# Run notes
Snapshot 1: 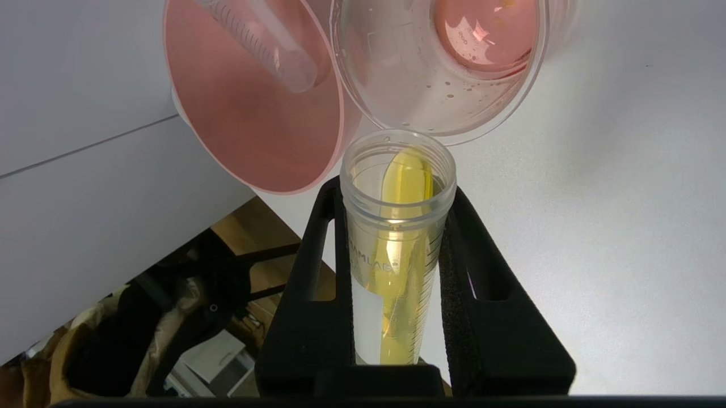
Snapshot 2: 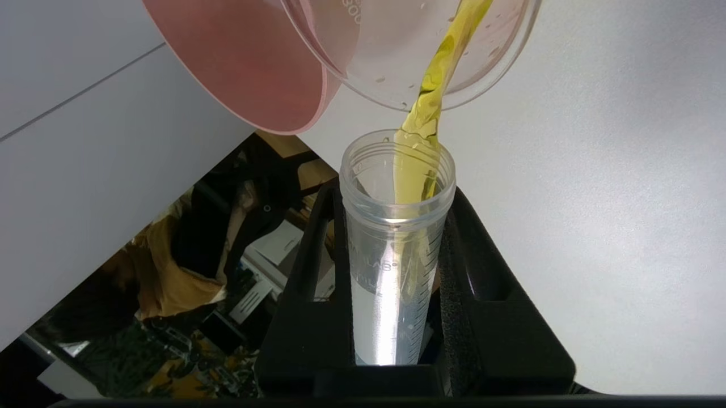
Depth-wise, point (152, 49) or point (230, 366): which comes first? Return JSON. {"result": "point (152, 49)"}
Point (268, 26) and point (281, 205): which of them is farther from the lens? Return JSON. {"result": "point (281, 205)"}
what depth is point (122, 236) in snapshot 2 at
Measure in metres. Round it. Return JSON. {"result_m": 0.62}
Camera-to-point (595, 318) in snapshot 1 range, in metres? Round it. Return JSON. {"result_m": 0.27}
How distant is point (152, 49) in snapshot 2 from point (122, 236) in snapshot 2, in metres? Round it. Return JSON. {"result_m": 0.38}
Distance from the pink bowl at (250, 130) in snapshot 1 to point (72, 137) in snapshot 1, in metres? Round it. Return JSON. {"result_m": 0.18}
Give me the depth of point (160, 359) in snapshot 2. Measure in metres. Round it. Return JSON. {"result_m": 2.95}
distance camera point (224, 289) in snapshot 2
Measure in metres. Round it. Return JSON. {"result_m": 1.09}
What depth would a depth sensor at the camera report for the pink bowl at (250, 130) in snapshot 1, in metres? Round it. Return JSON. {"result_m": 0.29}
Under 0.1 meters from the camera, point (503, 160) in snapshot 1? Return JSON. {"result": false}
